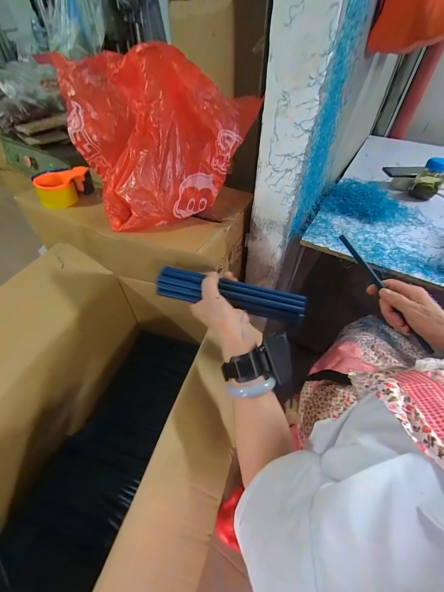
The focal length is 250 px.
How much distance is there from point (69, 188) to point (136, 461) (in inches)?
26.51

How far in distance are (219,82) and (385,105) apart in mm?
889

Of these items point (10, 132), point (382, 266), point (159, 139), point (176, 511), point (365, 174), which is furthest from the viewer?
point (365, 174)

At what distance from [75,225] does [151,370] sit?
417mm

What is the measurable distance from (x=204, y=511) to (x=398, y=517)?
30.2 centimetres

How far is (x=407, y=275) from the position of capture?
0.574 m

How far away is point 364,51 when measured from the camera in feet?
1.842

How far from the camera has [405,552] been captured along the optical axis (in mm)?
107

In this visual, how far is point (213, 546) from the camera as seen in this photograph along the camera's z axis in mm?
828

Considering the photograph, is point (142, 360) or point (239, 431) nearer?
point (239, 431)

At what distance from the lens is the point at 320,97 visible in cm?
44.3

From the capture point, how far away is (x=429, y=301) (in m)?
0.364

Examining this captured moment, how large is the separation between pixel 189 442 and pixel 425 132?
1.839 m

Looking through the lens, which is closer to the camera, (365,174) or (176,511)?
(176,511)

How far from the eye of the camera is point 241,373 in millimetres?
329

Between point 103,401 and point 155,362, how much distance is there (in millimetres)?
154

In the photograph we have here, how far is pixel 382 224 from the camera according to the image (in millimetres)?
713

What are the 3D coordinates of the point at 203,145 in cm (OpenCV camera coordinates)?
(-4.2, -33.9, 55.3)

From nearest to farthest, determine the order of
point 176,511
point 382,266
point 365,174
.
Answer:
point 176,511 < point 382,266 < point 365,174

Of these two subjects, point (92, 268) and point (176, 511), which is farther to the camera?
point (92, 268)

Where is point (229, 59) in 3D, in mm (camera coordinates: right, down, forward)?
(22, -658, 682)

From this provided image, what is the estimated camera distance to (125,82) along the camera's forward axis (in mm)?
521

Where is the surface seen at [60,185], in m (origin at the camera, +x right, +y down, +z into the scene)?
(-0.416, -0.284, 0.631)
